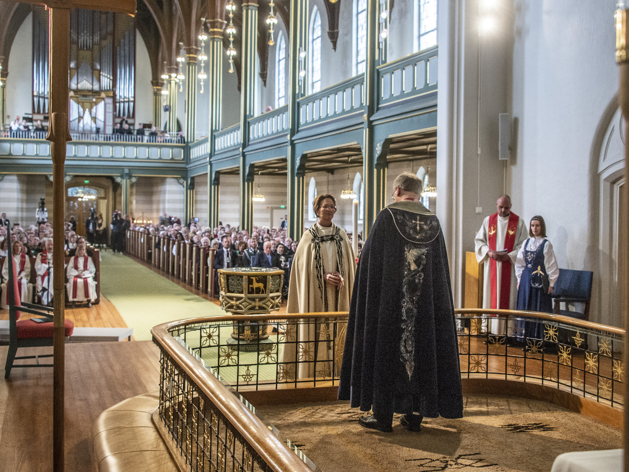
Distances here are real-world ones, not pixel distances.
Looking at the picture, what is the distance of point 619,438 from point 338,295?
7.61 feet

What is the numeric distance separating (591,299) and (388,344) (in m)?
3.85

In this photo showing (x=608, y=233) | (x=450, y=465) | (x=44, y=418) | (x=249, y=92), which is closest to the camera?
(x=450, y=465)

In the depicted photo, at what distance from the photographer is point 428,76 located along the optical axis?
31.2ft

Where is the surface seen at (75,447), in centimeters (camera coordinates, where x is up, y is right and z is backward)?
(-131, -148, -400)

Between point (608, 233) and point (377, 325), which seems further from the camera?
point (608, 233)

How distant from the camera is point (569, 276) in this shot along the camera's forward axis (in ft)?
22.7

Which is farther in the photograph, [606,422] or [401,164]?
[401,164]

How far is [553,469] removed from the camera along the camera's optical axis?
234 cm

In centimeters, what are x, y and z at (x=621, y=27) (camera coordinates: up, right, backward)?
(28, 41, -84)

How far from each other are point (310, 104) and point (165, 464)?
11.3m

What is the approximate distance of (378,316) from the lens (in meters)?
4.04

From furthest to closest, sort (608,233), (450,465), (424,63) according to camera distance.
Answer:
(424,63)
(608,233)
(450,465)

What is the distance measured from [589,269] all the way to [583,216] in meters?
0.59

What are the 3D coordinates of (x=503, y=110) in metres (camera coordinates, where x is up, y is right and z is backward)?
(1.58, 2.39, -8.02)

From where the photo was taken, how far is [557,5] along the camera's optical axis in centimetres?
724

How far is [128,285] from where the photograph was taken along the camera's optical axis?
13.8 metres

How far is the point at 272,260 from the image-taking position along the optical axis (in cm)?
1054

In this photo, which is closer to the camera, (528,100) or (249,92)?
(528,100)

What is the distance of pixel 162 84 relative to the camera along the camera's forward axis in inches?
1151

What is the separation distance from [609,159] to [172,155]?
20.4 metres

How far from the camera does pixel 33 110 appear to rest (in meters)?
27.9

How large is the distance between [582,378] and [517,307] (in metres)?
1.70
